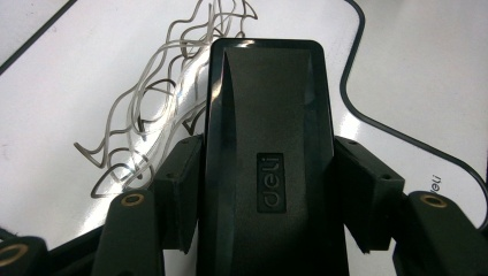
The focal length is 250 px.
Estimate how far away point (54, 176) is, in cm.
10.8
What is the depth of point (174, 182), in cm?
6.3
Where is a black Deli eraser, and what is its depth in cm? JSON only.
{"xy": [267, 150], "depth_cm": 8.0}
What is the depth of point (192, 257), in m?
0.09
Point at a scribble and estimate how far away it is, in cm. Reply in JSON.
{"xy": [155, 104], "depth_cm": 12.4}
